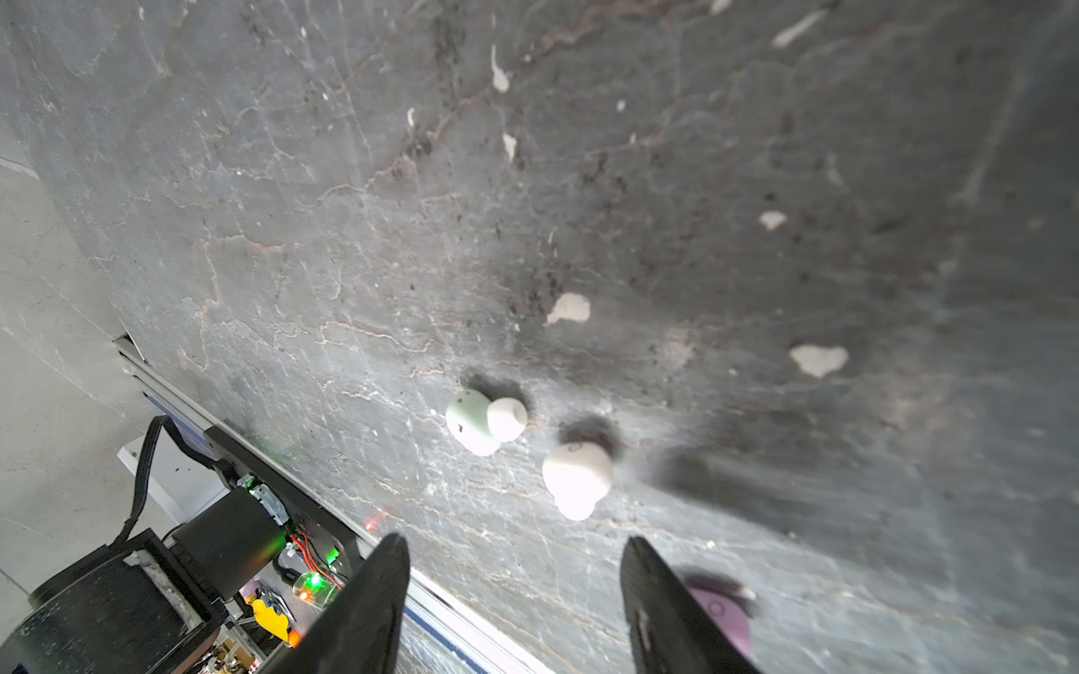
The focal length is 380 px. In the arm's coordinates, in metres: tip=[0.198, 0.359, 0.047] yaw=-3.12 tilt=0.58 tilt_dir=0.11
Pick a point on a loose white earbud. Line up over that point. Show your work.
Loose white earbud: at (576, 475)
Going straight down, the gripper lands at: (555, 486)
Offset right in the image: about 0.005 m
Offset up in the image: about 0.006 m
Image right, in the arm's axes = (cos(yaw), sin(yaw)) = (cos(-3.12), sin(-3.12)) = (-1.000, -0.022)
Image up, in the arm's axes = (-sin(yaw), cos(yaw)) = (0.022, -1.000)
Move = offset right * image right + offset up * image up = 0.005 * (-1.000, -0.022) + 0.006 * (0.022, -1.000) = (-0.005, -0.006) m
New position = tip + move = (0.198, 0.359) + (-0.005, -0.006) = (0.193, 0.353) m
Length of the move = sqrt((-0.005)^2 + (-0.006)^2) = 0.008 m
Already lined up (within 0.02 m)? 0.008 < 0.02, so yes
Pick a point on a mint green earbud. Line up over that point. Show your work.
Mint green earbud: at (472, 422)
Going straight down, the gripper lands at: (555, 486)
Offset right in the image: about -0.029 m
Offset up in the image: about 0.012 m
Image right, in the arm's axes = (cos(yaw), sin(yaw)) = (cos(-3.12), sin(-3.12)) = (-1.000, -0.022)
Image up, in the arm's axes = (-sin(yaw), cos(yaw)) = (0.022, -1.000)
Move = offset right * image right + offset up * image up = -0.029 * (-1.000, -0.022) + 0.012 * (0.022, -1.000) = (0.029, -0.011) m
New position = tip + move = (0.198, 0.359) + (0.029, -0.011) = (0.227, 0.348) m
Length of the move = sqrt(0.029^2 + (-0.011)^2) = 0.031 m
Already lined up (within 0.02 m)? 0.031 >= 0.02, so no
